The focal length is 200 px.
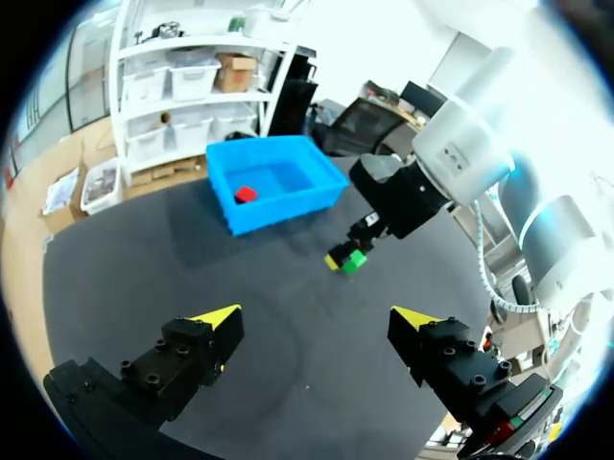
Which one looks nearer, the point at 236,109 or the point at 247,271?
the point at 247,271

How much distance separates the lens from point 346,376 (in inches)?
9.26

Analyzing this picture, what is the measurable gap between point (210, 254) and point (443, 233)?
649 millimetres

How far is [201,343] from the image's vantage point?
0.201 ft

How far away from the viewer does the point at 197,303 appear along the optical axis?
0.22 metres

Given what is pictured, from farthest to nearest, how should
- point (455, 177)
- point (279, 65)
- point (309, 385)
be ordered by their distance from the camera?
point (279, 65)
point (309, 385)
point (455, 177)

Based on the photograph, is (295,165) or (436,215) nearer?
(295,165)

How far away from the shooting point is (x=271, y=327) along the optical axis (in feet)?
0.80

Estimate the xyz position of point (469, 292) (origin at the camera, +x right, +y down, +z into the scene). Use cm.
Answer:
(45.6, 17.3, 45.5)

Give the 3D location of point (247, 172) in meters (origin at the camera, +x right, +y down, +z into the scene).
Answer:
(-0.140, -0.127, 0.389)

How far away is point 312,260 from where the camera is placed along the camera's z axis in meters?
0.33

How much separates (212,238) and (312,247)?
0.544ft

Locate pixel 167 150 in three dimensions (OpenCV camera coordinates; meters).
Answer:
(-1.029, -0.581, 1.038)

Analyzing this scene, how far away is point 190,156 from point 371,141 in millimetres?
1342

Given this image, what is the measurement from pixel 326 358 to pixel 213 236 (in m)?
0.25

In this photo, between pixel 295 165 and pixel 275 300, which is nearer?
pixel 275 300

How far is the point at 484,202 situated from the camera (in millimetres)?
2057

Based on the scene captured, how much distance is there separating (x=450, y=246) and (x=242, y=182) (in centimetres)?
61.6

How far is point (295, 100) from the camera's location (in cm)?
142.9

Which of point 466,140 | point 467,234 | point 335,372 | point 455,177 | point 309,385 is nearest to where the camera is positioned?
point 466,140

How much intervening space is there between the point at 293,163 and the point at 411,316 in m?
0.44

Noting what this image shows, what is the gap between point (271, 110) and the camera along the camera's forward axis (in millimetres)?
1282

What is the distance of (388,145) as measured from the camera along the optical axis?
237.0cm
